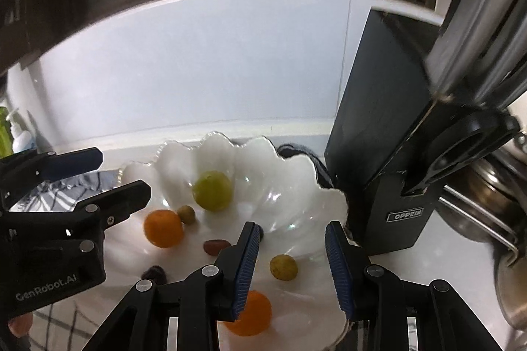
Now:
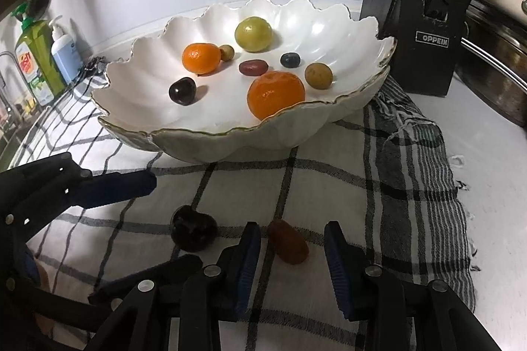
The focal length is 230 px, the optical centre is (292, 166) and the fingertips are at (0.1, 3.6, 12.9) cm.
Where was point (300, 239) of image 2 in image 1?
out of view
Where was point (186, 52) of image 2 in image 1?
[148, 222]
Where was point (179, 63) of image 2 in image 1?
[142, 234]
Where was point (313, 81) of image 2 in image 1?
[277, 273]
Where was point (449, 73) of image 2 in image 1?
[419, 231]
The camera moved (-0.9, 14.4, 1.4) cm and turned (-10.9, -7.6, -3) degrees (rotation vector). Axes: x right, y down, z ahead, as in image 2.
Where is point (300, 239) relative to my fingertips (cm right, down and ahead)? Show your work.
In image 1: out of view, so can't triangulate
Depth by eye ≈ 12.3 cm
Right of the camera ≈ 0.4 cm
Down from the camera ≈ 4.1 cm
Offset = (right, down, depth) - fingertips = (0.4, 4.1, 12.3) - (0.1, 3.6, 12.9) = (0.3, 0.5, -0.6) cm
Is that point where the fingertips would close? yes
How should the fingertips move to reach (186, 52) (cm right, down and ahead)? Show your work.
In image 1: (148, 222)
Lens distortion: too large to triangulate
Depth by eye ≈ 21.8 cm
Right of the camera ≈ -12.1 cm
Down from the camera ≈ -13.0 cm
Offset = (right, down, depth) - fingertips = (-12.1, -13.0, 21.8) - (0.1, 3.6, 12.9) = (-12.2, -16.6, 8.9) cm
Is that point where the fingertips would close? no
